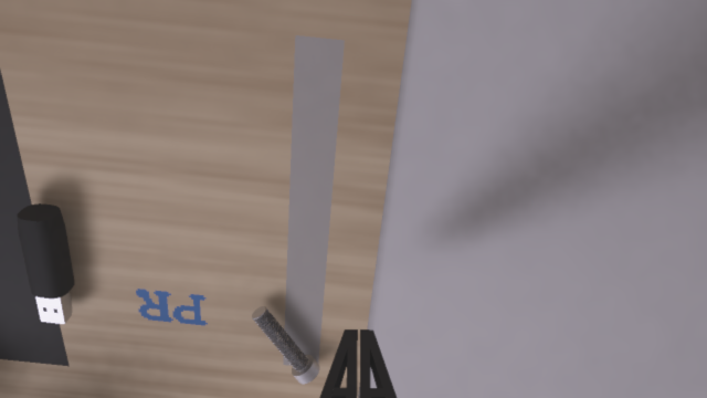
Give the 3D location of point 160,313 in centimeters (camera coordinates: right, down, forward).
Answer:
(-6.8, 4.0, 18.2)

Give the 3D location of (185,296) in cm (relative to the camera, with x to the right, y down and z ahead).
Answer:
(-5.8, 3.4, 17.8)

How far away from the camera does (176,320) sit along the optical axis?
0.18 meters

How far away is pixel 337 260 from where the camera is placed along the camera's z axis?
0.17m

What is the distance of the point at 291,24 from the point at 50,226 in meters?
0.10

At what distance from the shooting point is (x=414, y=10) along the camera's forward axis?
13.2cm

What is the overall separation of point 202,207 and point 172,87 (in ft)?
0.12

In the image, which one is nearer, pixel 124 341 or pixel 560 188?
pixel 560 188

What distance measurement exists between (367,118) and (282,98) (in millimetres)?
24

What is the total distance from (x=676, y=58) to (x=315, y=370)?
145 mm

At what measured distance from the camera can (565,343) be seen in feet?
0.59

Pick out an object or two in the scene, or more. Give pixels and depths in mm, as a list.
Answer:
- bolt [287,346]: 178 mm
- plug [46,260]: 160 mm

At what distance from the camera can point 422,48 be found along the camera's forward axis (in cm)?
13.6

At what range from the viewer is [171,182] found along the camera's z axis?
15.8 centimetres

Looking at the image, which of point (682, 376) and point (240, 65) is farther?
point (682, 376)

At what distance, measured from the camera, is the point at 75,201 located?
0.16 metres

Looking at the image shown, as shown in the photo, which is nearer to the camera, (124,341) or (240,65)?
(240,65)

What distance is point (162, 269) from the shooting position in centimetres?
17.3
